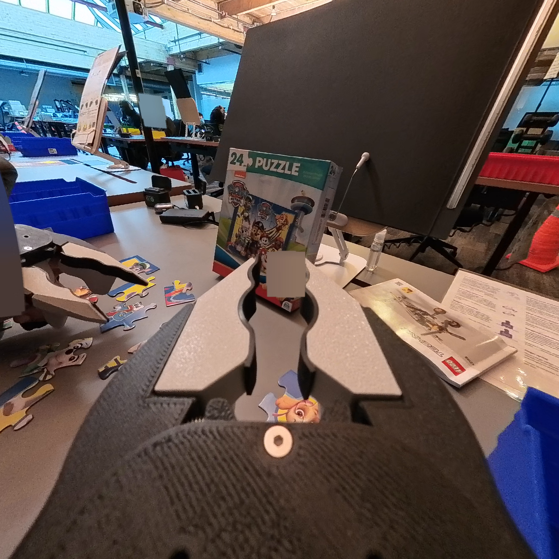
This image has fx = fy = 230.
distant one of the point at column 475, row 271, the point at column 135, row 6: point at column 135, row 6
Euclidean distance the point at column 90, row 18 to the point at column 135, row 6 (m): 1.1
the point at column 288, row 131 depth value (m): 0.4
